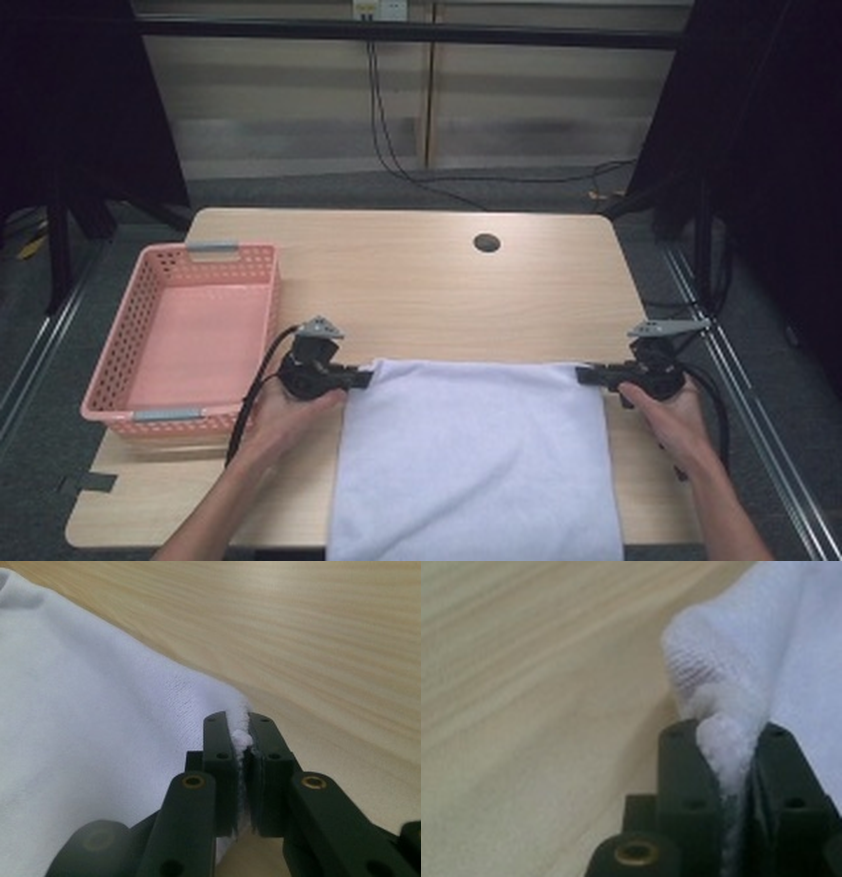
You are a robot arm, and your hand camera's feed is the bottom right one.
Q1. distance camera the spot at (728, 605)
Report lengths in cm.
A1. 13.1 cm

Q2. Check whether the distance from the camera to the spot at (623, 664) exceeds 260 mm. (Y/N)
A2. N

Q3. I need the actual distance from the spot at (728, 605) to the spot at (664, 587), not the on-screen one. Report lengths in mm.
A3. 41 mm

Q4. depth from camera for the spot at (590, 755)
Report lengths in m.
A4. 0.135 m

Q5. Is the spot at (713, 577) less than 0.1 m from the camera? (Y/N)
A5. N

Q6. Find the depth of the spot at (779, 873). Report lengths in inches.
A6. 2.9 in

